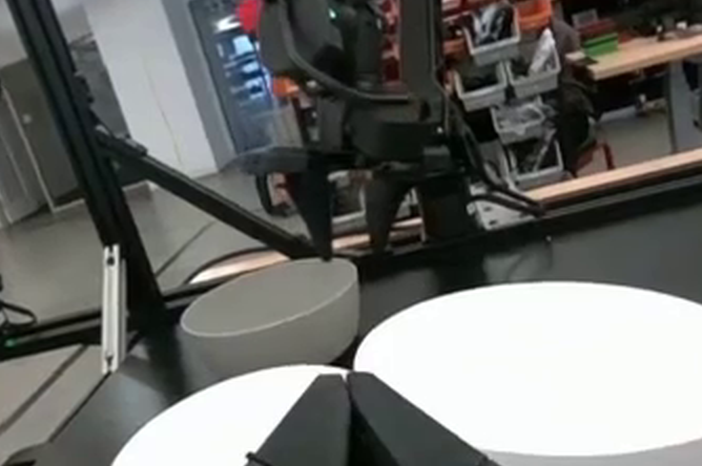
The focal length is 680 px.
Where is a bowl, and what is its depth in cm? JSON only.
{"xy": [284, 324], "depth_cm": 54.6}
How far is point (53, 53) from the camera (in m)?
0.747
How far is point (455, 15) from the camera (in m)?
2.342
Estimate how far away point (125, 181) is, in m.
0.877
